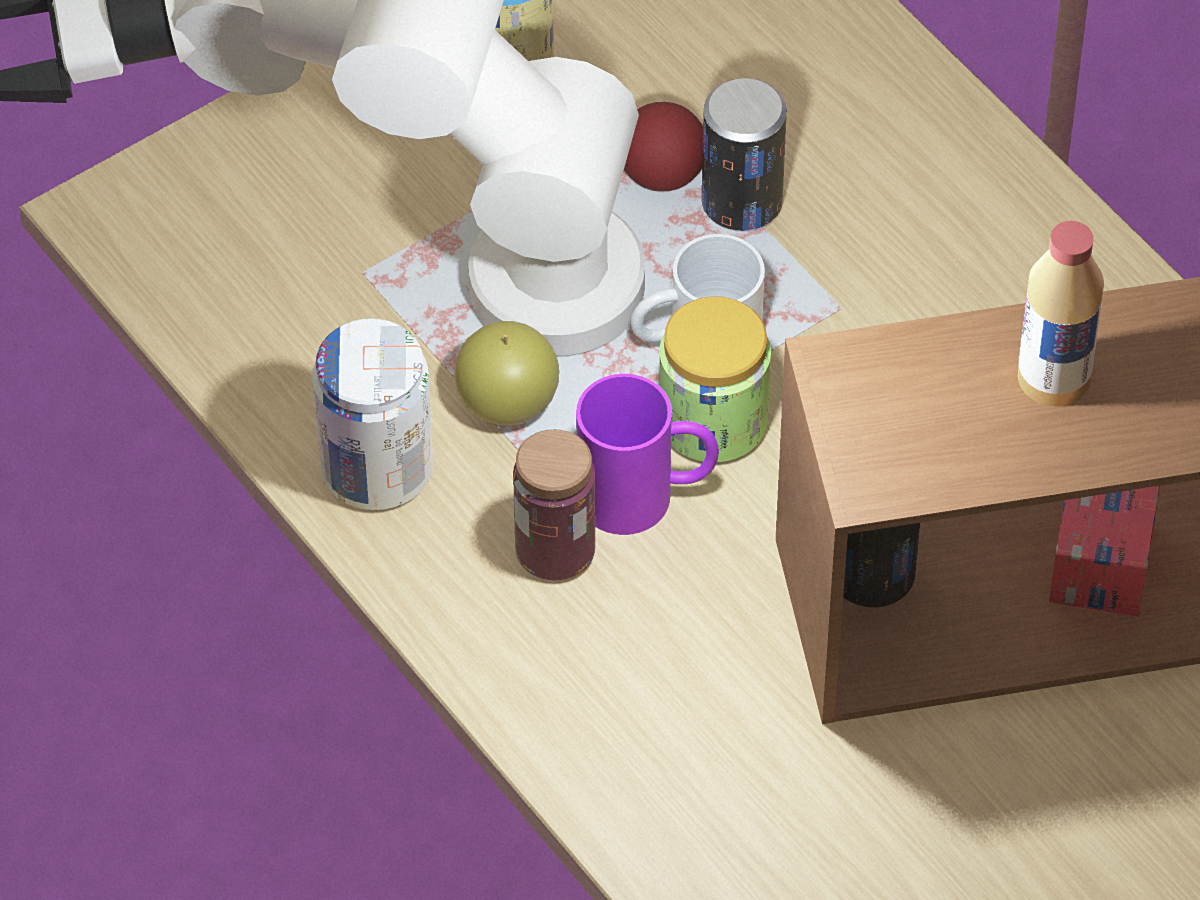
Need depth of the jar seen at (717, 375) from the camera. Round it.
Its depth is about 12 ft.
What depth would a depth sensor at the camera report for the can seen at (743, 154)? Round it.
About 12 ft.
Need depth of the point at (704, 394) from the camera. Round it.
Somewhere near 12 ft.
